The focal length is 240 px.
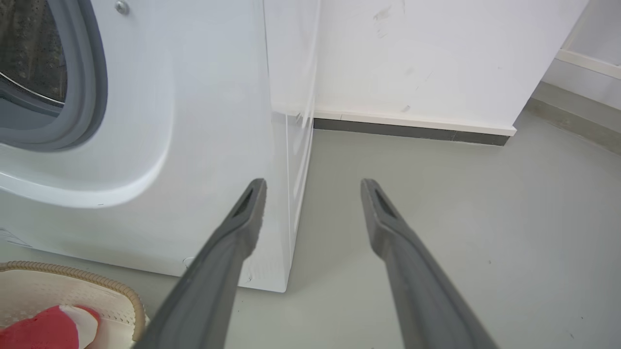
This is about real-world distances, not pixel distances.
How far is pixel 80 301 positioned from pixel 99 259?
82 millimetres

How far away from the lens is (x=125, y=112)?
21.9cm

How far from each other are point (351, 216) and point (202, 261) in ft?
1.819

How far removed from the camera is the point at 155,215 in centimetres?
29.9

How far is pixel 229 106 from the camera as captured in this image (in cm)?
18.0

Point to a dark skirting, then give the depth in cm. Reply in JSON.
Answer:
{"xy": [412, 130], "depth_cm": 82.4}

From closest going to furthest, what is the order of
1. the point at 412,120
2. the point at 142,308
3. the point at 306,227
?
1. the point at 142,308
2. the point at 306,227
3. the point at 412,120

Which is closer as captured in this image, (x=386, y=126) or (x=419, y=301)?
(x=419, y=301)

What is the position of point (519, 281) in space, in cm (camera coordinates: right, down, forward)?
(43.8, 23.0, 47.8)

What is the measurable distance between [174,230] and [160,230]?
0.024 meters

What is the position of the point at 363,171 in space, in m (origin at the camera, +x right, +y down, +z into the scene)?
(0.161, 0.001, 0.718)

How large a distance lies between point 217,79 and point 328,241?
1.499 feet

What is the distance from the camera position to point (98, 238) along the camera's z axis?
37.2cm

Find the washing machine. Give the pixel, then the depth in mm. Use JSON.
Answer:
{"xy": [193, 145], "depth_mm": 211}

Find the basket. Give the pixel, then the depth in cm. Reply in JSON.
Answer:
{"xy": [121, 295], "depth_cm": 31.4}

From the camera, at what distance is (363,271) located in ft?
1.634

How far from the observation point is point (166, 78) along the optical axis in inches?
6.95

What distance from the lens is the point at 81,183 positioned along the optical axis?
0.305m

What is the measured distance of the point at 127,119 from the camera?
22.5 cm

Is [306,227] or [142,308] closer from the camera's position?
[142,308]
